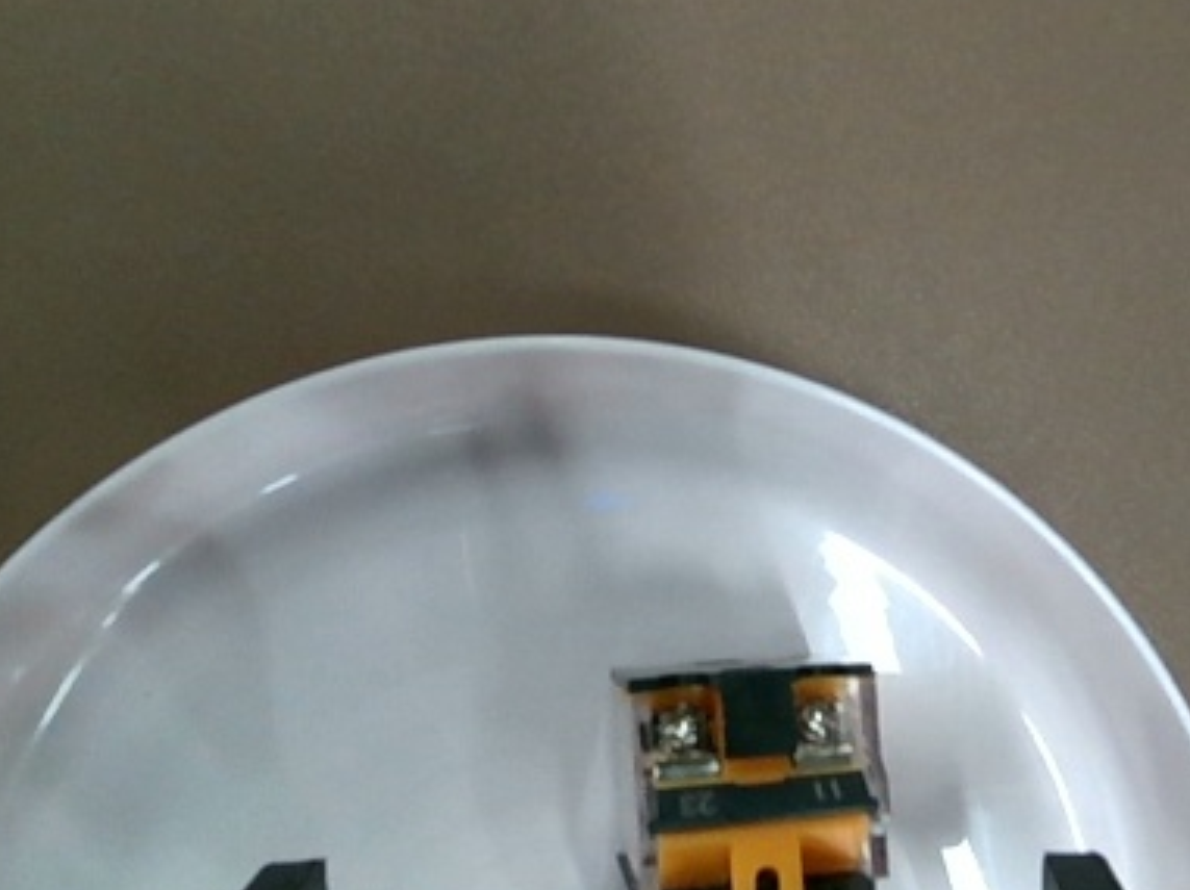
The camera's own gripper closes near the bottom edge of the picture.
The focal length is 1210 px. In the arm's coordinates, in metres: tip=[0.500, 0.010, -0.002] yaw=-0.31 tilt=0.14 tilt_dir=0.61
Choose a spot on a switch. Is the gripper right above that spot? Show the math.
Switch: at (754, 857)
Spot straight below the gripper: (687, 878)
Offset right in the picture ≈ 0.007 m
Offset up in the picture ≈ 0.015 m
Picture right, in the arm's axes = (cos(yaw), sin(yaw)) = (cos(-0.31), sin(-0.31)) = (0.952, -0.305)
Picture up, in the arm's axes = (-sin(yaw), cos(yaw)) = (0.305, 0.952)
Move = offset right * picture right + offset up * picture up = 0.007 * (0.952, -0.305) + 0.015 * (0.305, 0.952) = (0.011, 0.012) m
Goal = tip + move = (0.500, 0.010) + (0.011, 0.012) = (0.511, 0.022) m
Length of the move = sqrt(0.011^2 + 0.012^2) = 0.016 m
Lined up (within 0.02 m)? 0.016 < 0.02, so yes
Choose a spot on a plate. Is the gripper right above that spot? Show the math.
Plate: at (232, 688)
Spot straight below the gripper: (687, 878)
Offset right in the picture ≈ -0.059 m
Offset up in the picture ≈ 0.027 m
Picture right, in the arm's axes = (cos(yaw), sin(yaw)) = (cos(-0.31), sin(-0.31)) = (0.952, -0.305)
Picture up, in the arm's axes = (-sin(yaw), cos(yaw)) = (0.305, 0.952)
Move = offset right * picture right + offset up * picture up = -0.059 * (0.952, -0.305) + 0.027 * (0.305, 0.952) = (-0.048, 0.044) m
Goal = tip + move = (0.500, 0.010) + (-0.048, 0.044) = (0.452, 0.054) m
Length of the move = sqrt((-0.048)^2 + 0.044^2) = 0.065 m
Lined up (within 0.02 m)? 0.065 >= 0.02, so no
